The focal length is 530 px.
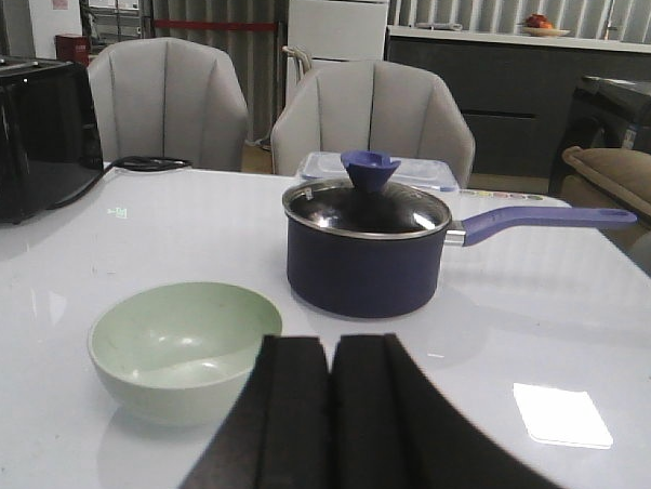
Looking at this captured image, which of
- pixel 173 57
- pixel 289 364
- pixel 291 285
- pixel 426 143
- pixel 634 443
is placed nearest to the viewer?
pixel 289 364

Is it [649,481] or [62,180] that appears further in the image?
[62,180]

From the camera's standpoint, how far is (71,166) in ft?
2.422

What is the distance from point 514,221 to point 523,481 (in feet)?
1.594

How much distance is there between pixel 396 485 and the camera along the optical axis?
76 mm

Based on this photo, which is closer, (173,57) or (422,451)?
(422,451)

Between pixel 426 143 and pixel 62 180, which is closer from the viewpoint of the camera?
pixel 62 180

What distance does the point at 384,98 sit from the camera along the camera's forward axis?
1.336 meters

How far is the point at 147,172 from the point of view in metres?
0.893

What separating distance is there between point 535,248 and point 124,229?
527mm

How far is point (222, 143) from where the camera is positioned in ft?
4.813

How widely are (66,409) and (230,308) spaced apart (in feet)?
0.448

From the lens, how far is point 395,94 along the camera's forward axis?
1326 mm

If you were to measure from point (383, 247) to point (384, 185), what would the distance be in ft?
0.357

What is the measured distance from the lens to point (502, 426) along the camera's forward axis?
15.39 inches

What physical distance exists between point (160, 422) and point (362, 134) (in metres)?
1.112

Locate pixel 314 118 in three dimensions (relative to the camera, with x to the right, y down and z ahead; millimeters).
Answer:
(-28, -311, 1307)

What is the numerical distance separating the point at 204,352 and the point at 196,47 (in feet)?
4.169

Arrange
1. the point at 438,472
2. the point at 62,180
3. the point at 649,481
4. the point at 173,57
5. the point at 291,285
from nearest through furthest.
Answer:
the point at 438,472 → the point at 649,481 → the point at 291,285 → the point at 62,180 → the point at 173,57

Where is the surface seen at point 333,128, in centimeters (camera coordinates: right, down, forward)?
(2.0, -29.3, 133.4)

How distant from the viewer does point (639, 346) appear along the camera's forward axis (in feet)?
1.645

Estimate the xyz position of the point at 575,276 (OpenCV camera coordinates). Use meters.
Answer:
(0.292, 0.037, 0.630)

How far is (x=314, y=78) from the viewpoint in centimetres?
130.2
